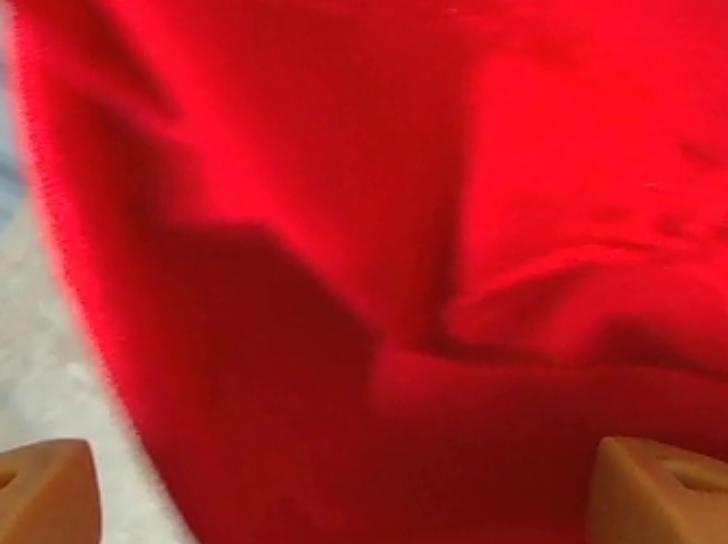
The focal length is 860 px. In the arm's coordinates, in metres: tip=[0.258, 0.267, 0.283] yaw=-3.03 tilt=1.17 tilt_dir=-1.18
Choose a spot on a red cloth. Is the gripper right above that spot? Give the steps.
Red cloth: at (442, 184)
Going straight down, the gripper lands at: (395, 501)
Error right in the image ≈ 0.022 m
Error up in the image ≈ 0.023 m
Image right, in the arm's axes = (cos(yaw), sin(yaw)) = (cos(-3.03), sin(-3.03)) = (-0.994, -0.111)
Image up, in the arm's axes = (-sin(yaw), cos(yaw)) = (0.111, -0.994)
Move = error right * image right + error up * image up = 0.022 * (-0.994, -0.111) + 0.023 * (0.111, -0.994) = (-0.019, -0.025) m
Target = tip + move = (0.258, 0.267) + (-0.019, -0.025) = (0.239, 0.242) m
Length of the move = sqrt((-0.019)^2 + (-0.025)^2) = 0.031 m
Lined up (within 0.02 m)? 0.031 >= 0.02, so no
